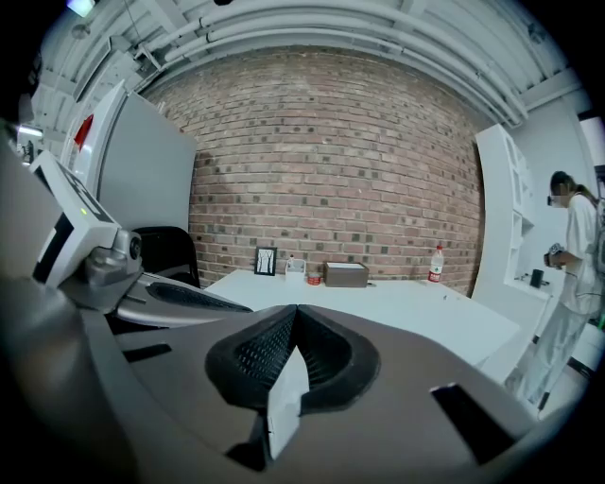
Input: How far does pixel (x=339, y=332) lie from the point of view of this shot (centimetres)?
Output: Approx. 6.4 centimetres.
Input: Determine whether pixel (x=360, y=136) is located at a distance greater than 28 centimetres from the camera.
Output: Yes.
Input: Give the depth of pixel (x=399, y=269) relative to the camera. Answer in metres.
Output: Approx. 0.728 metres.
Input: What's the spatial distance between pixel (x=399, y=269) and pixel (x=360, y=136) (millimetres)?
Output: Approx. 796 millimetres.
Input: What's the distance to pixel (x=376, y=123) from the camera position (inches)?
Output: Approx. 25.8 inches.
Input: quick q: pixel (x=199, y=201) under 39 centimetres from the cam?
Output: No.
